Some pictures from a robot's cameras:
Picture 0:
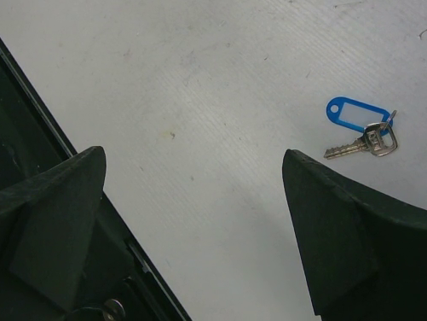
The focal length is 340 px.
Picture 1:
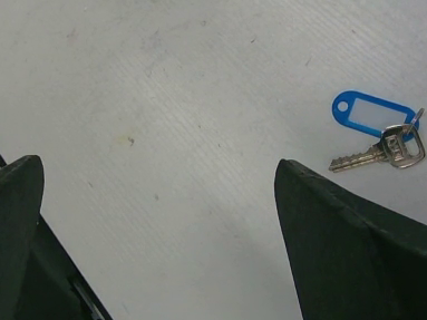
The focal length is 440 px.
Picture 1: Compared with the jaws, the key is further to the right in the image.
